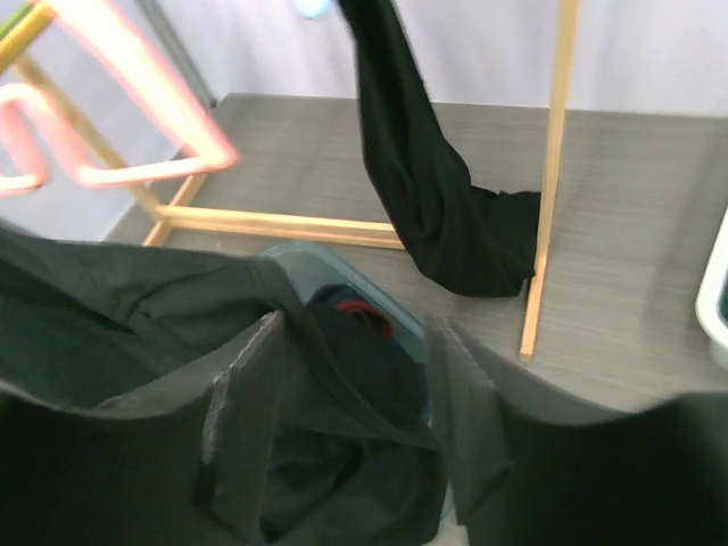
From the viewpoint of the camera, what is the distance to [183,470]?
68 millimetres

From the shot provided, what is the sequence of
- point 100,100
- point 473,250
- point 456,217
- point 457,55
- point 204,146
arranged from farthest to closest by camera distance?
point 100,100, point 457,55, point 473,250, point 456,217, point 204,146

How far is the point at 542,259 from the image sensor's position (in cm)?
51.1

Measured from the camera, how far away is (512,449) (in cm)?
6.9

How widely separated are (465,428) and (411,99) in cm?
23.0

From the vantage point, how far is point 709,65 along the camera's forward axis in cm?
54.9

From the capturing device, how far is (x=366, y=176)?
700 mm

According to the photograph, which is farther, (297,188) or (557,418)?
(297,188)

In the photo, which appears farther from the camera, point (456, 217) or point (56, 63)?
point (56, 63)

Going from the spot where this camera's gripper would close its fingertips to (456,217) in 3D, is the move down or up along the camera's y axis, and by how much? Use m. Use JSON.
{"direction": "up", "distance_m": 0.059}

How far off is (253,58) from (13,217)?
0.501m

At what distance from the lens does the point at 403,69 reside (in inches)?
10.55

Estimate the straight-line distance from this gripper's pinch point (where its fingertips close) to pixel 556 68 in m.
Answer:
0.285

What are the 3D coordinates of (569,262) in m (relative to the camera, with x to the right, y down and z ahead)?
(0.242, -0.012, 0.527)

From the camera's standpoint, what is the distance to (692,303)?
18.26 inches

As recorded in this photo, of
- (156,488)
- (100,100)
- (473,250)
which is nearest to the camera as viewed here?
(156,488)

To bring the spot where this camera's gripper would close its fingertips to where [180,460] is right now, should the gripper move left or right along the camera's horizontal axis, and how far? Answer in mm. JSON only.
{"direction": "left", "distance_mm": 25}

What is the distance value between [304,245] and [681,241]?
0.440 meters

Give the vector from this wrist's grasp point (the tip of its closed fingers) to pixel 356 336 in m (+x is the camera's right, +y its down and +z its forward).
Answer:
(-0.005, 0.039, 0.248)

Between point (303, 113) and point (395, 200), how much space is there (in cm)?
57.9

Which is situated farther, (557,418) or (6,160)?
(6,160)

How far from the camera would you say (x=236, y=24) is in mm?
805

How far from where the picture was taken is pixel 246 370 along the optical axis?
0.101 m

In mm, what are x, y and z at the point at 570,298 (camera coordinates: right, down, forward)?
(232, 29, 502)

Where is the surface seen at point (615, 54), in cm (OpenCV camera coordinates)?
(33.1, -28.9, 58.2)

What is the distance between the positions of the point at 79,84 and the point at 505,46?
706mm

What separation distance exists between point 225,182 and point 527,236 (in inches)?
20.81
